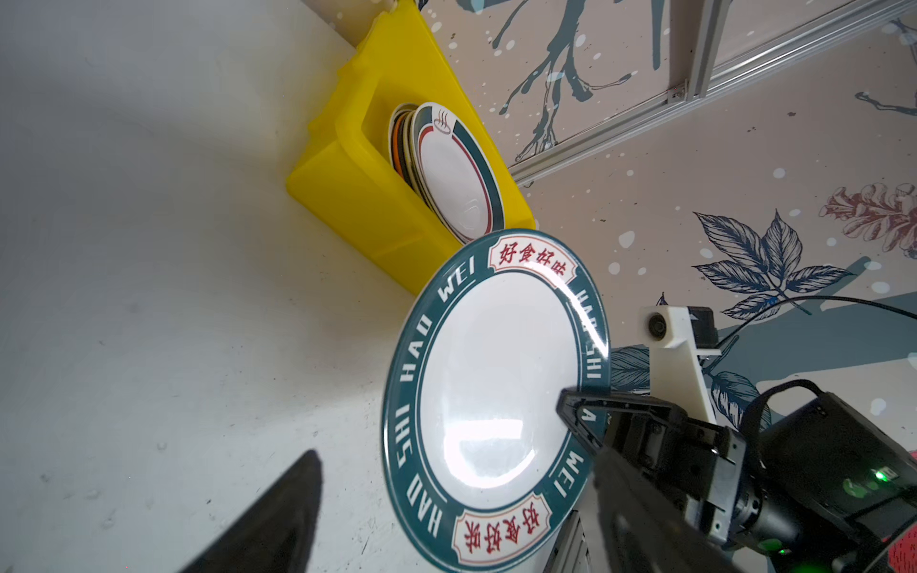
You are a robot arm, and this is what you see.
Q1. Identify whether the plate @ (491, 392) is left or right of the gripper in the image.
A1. right

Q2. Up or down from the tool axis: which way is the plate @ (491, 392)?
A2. down

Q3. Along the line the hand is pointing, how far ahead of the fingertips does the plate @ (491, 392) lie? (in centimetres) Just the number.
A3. 8.6

